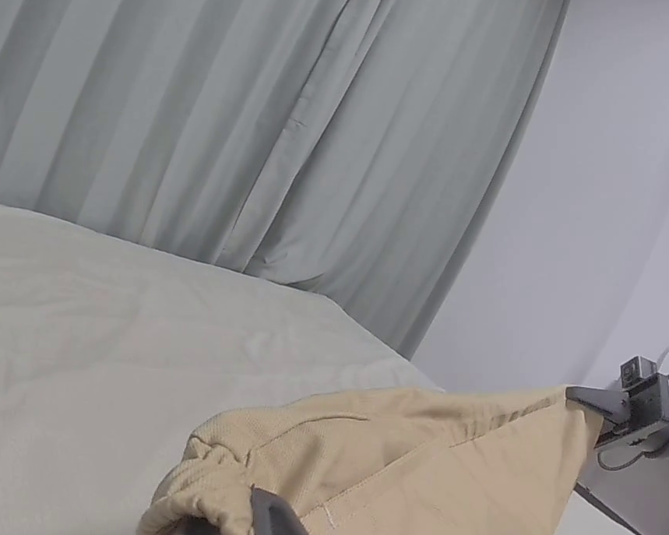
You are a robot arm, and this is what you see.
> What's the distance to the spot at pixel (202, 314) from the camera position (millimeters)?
approx. 839 mm
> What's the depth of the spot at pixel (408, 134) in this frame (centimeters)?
approx. 164.6 cm
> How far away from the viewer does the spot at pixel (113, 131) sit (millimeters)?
approx. 956 mm
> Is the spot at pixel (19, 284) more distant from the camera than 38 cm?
yes
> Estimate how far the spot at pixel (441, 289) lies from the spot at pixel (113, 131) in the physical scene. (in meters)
approx. 1.807 m
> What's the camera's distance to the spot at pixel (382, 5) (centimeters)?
approx. 131.1 cm
